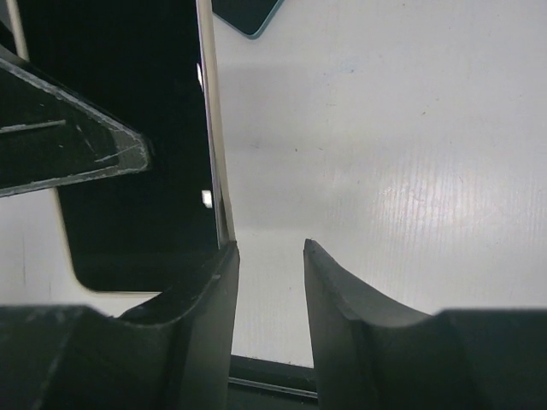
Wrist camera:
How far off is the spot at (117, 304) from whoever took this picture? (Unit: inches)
15.6
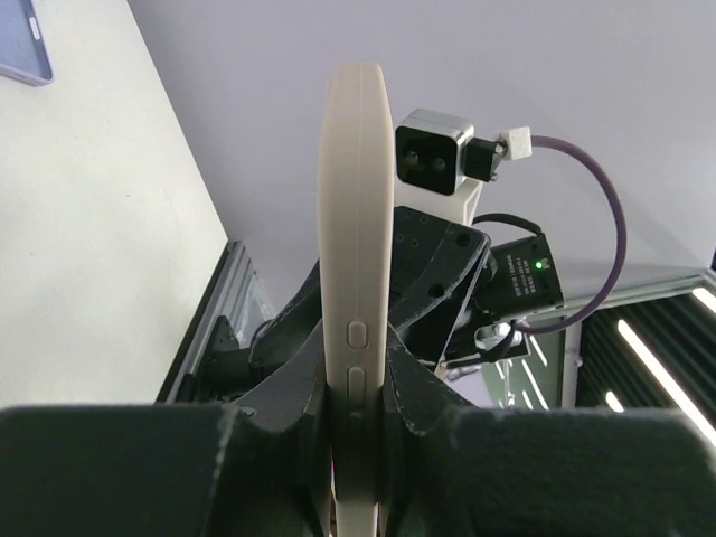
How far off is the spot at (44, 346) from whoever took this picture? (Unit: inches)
13.4
